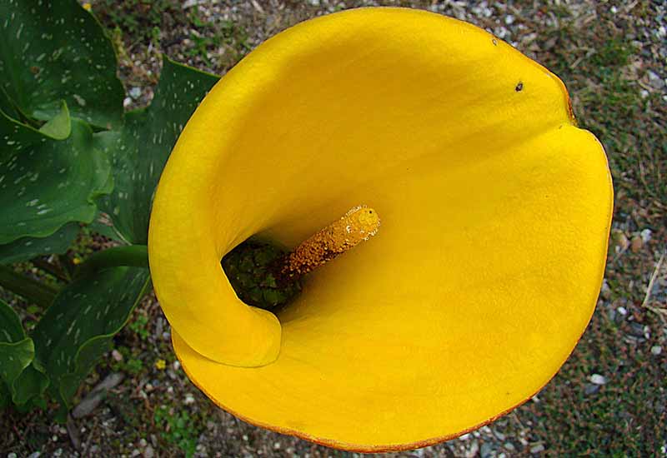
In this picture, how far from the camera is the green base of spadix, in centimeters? about 30.2 centimeters
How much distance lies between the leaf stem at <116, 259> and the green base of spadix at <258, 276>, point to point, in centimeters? about 5.1 centimeters
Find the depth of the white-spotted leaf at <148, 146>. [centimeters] about 33.2 centimeters
